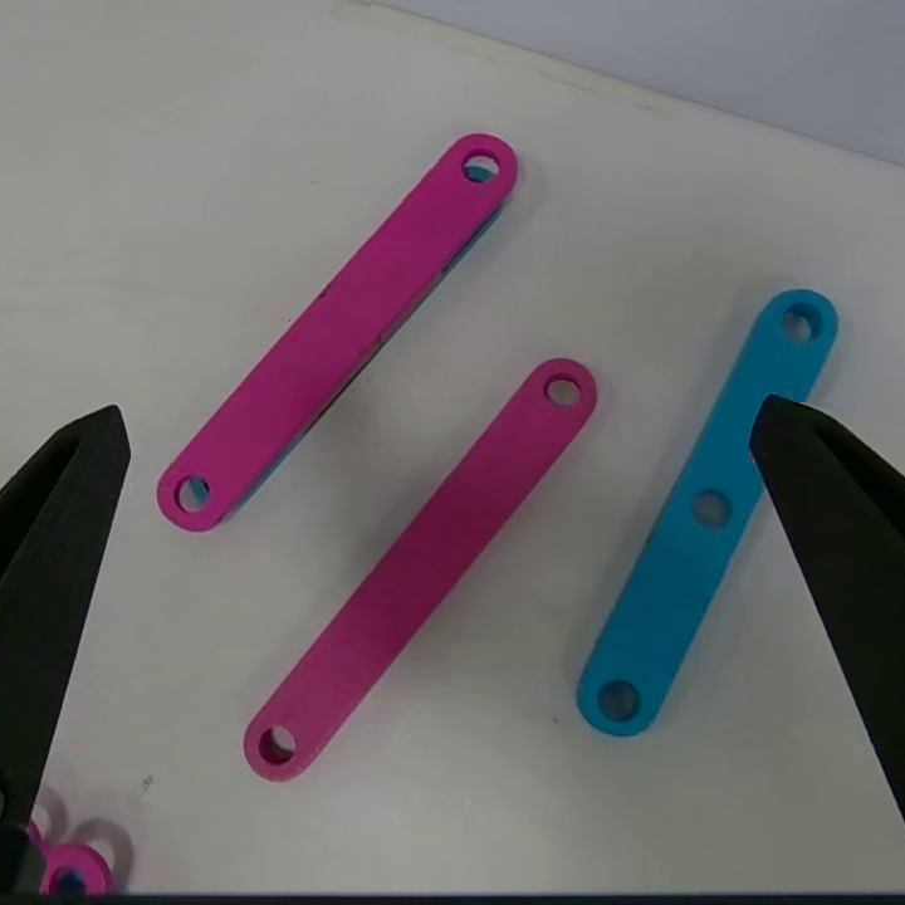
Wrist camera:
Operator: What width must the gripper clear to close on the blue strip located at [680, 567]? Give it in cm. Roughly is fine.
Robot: Somewhere near 2 cm.
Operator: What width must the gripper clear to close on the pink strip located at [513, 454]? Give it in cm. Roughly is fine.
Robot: Somewhere near 2 cm.
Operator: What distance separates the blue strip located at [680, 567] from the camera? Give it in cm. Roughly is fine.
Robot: About 19 cm.
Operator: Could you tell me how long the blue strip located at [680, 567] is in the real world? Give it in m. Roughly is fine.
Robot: Around 0.12 m long.
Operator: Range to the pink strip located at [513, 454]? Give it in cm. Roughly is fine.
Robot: Roughly 20 cm from the viewpoint.
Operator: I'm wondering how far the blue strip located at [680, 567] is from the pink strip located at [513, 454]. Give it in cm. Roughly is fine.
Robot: 5 cm or so.
